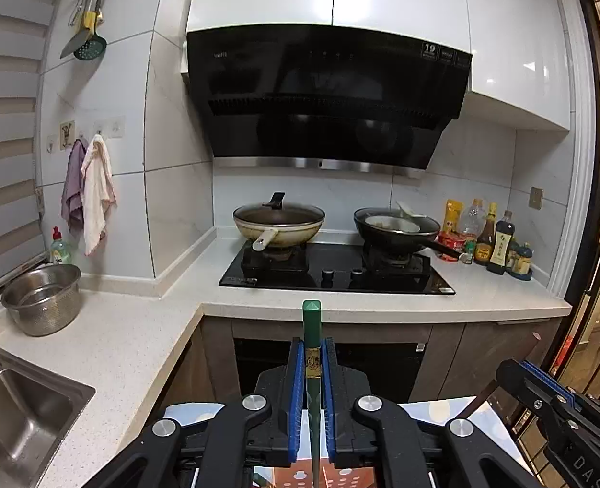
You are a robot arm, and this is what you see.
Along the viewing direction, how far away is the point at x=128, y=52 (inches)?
22.3
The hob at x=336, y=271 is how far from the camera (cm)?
98.5
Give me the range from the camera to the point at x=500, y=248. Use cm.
99.7
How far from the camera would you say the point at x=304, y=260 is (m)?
1.035
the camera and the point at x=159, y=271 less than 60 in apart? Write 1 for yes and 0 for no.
1
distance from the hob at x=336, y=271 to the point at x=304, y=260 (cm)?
12.4
